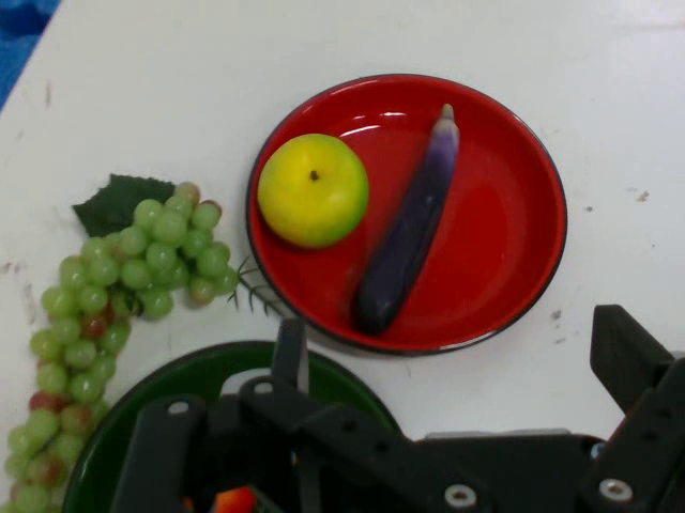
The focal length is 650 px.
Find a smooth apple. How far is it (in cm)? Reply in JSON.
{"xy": [314, 189], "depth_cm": 45.8}
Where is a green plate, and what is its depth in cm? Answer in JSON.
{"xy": [214, 374], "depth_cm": 45.2}
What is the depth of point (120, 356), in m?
0.479
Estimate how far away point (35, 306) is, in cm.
49.6
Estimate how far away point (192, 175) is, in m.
0.547
